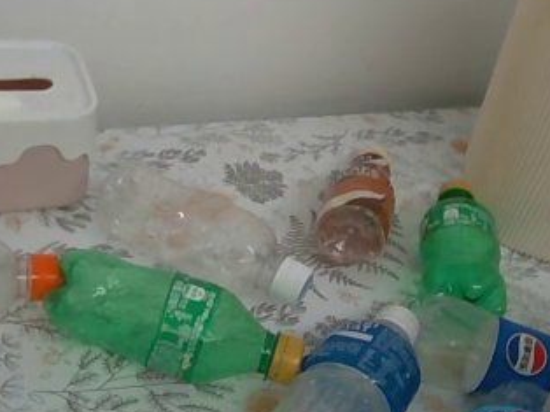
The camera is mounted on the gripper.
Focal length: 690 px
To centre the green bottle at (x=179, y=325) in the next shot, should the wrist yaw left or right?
left
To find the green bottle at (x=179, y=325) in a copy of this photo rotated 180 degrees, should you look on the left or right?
right
